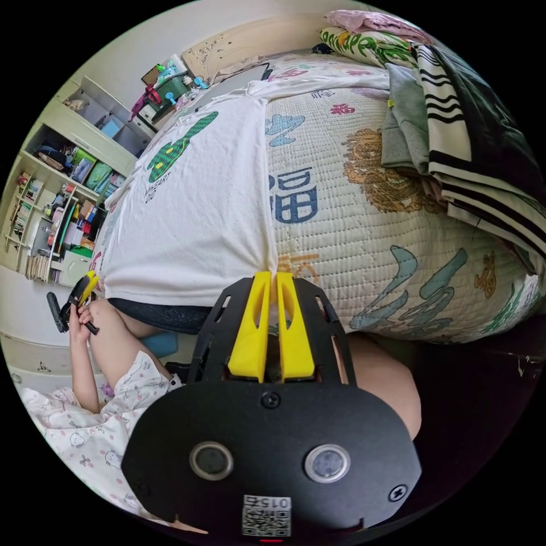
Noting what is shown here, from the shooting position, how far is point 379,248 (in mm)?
332

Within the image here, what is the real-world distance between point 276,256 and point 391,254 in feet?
0.941

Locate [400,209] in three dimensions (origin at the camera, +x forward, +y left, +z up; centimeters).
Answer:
(31.7, -33.1, 18.7)

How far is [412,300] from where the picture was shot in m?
0.319

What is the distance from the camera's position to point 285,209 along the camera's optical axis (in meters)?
0.417

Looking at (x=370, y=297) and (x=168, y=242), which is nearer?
(x=370, y=297)

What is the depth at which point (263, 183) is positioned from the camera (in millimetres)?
444

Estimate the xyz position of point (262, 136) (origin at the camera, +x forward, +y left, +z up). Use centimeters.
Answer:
(50.8, 4.4, 59.8)

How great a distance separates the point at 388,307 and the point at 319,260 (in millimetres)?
220

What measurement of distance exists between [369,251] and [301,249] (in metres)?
0.167

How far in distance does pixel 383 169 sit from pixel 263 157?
403 millimetres

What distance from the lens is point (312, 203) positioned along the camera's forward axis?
0.395 meters

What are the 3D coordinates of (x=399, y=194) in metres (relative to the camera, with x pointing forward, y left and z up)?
(0.322, -0.345, 0.239)

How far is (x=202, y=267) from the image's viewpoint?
0.462 meters

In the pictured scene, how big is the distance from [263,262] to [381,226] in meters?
0.318

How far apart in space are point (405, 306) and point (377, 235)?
199mm

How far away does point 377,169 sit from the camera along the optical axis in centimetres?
35.1

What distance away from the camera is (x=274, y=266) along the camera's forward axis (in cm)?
40.7

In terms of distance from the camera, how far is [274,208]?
0.429m

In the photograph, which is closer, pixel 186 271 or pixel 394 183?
pixel 394 183
